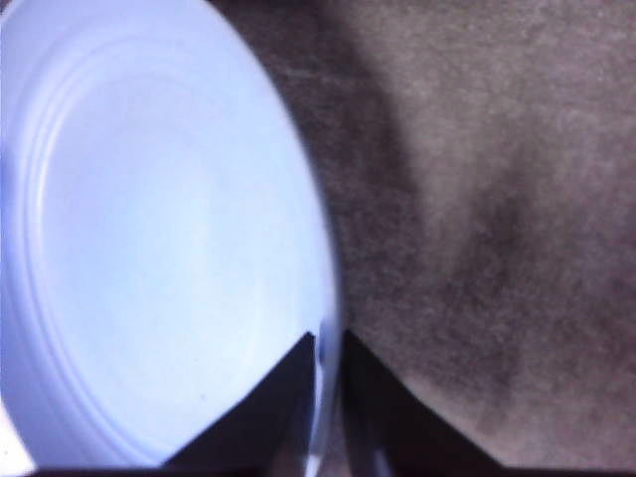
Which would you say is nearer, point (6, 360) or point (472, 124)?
point (472, 124)

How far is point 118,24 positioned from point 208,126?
50 mm

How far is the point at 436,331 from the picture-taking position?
11.6 centimetres

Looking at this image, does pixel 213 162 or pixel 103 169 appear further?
pixel 103 169

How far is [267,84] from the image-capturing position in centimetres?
13.4

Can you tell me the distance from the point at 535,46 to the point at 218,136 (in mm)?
89

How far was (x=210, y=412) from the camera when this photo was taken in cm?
14.8

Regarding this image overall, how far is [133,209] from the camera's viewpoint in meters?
0.157

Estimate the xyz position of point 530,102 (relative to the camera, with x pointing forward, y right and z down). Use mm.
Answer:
(98, 44, -29)

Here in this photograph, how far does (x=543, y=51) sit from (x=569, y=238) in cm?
4.0

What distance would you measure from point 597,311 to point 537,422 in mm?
30

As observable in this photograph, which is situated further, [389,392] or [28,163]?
[28,163]

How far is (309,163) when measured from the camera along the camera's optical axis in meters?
0.131

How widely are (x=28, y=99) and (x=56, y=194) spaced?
0.123ft

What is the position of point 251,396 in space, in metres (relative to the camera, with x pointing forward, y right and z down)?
(0.086, -0.014, 0.030)

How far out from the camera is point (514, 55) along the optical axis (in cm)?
9.9

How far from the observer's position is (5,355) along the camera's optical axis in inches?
7.54

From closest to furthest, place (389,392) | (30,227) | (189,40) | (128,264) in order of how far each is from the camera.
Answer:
(389,392) < (189,40) < (128,264) < (30,227)

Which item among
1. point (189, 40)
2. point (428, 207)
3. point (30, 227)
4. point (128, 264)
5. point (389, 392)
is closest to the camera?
point (389, 392)

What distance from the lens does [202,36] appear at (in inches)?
5.45

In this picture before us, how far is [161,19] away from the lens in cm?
14.3

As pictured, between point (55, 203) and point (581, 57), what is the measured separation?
7.18 inches

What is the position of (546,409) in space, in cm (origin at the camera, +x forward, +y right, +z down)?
(10.4, 5.1, 4.0)
